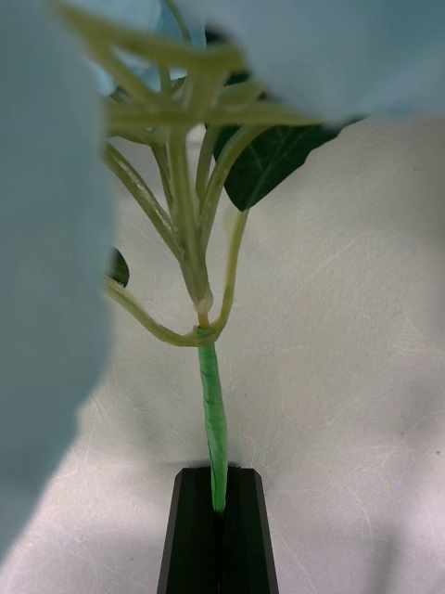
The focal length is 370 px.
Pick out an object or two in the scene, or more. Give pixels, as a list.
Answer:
- clamped blue flower (212, 418)

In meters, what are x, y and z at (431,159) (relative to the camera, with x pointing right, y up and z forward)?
(0.053, 0.035, 0.091)

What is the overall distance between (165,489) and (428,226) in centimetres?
10.2

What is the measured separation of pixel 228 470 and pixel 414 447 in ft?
0.177

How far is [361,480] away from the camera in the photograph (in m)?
0.105

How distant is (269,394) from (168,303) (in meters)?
0.037

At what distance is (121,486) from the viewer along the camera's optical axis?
4.03 inches

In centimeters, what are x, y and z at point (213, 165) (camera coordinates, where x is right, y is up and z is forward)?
(-0.2, 3.2, 8.7)

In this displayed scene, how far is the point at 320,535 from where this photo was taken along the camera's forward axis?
0.106 m

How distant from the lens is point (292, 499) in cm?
10.4

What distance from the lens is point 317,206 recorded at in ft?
0.303

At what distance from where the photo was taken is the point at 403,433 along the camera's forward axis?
0.103m

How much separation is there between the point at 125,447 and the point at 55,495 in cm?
2.5

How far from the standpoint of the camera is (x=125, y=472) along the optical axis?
4.01 inches

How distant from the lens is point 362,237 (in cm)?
9.3
